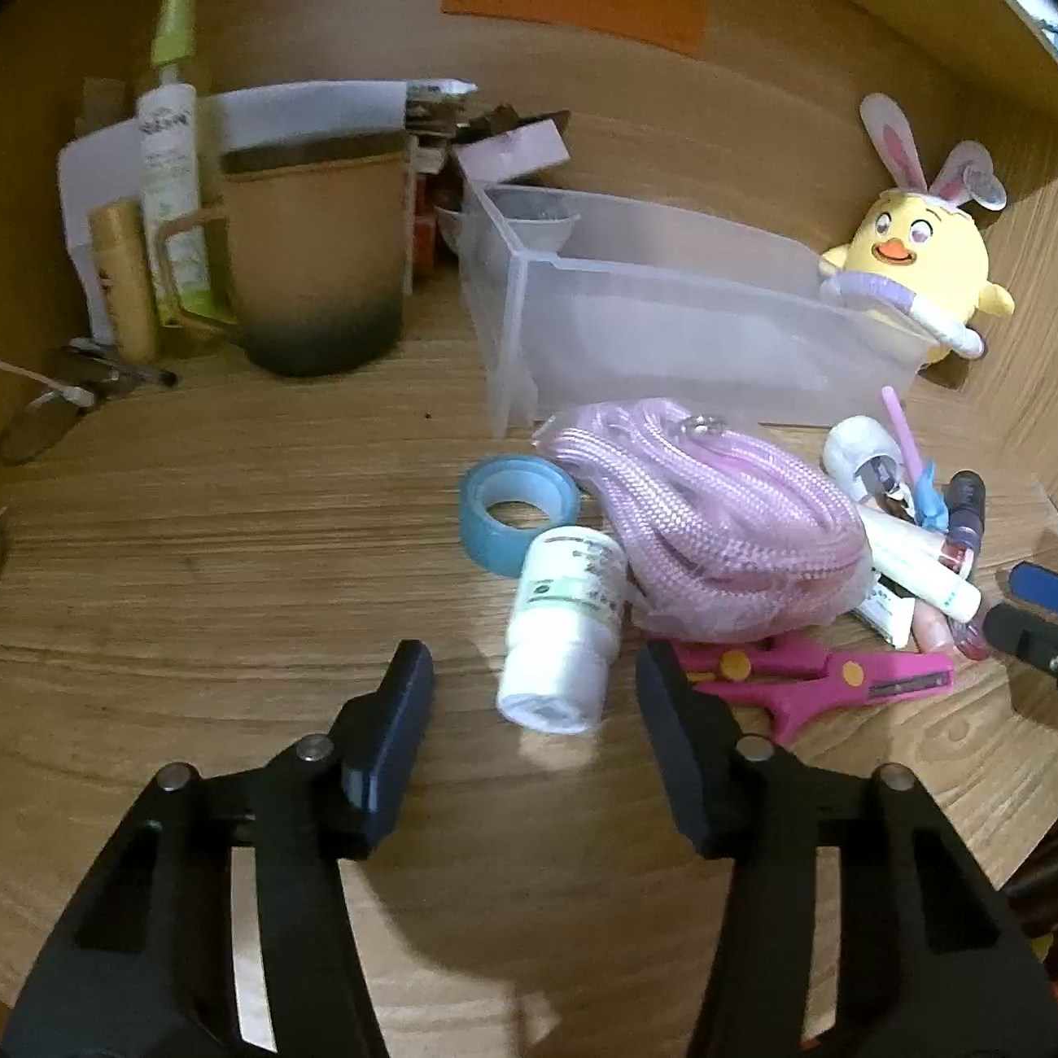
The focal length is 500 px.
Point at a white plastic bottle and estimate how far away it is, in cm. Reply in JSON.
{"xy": [566, 627], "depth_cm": 11.5}
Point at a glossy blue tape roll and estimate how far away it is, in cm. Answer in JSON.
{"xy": [518, 511], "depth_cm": 17.6}
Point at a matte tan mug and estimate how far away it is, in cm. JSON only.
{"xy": [317, 261], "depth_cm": 17.4}
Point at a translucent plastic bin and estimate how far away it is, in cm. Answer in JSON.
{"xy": [667, 318], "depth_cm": 17.7}
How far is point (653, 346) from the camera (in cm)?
18.8
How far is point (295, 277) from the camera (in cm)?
17.5
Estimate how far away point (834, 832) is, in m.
0.061
